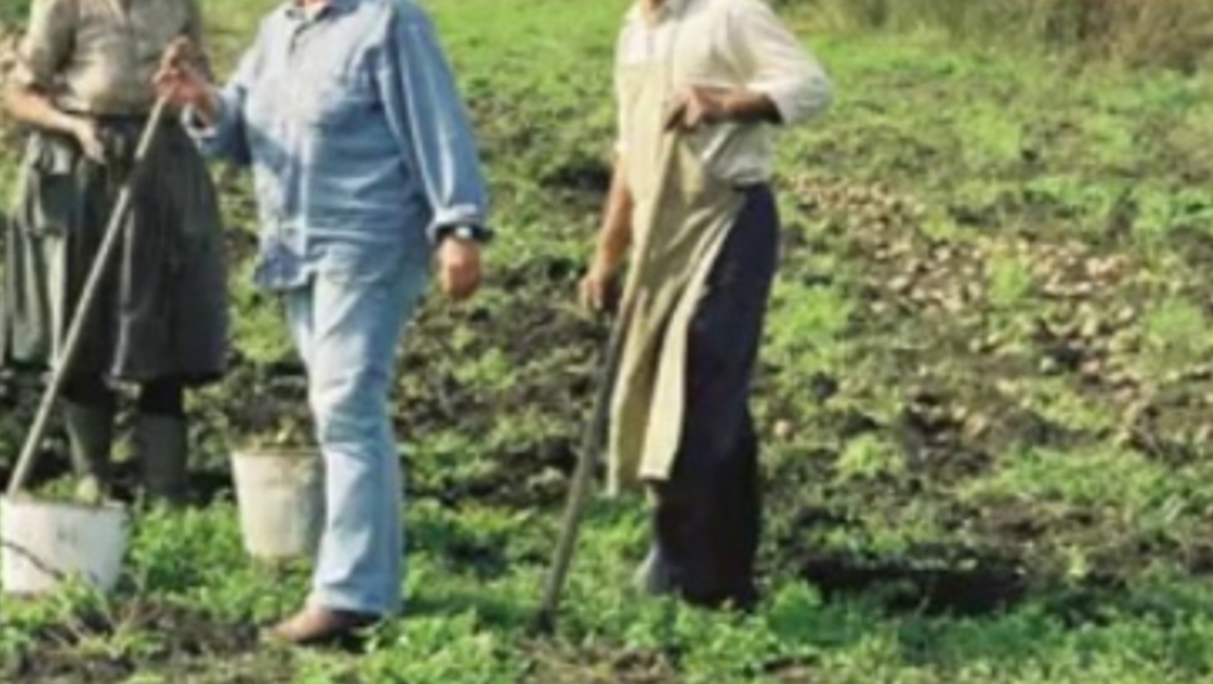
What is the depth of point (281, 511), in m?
7.602
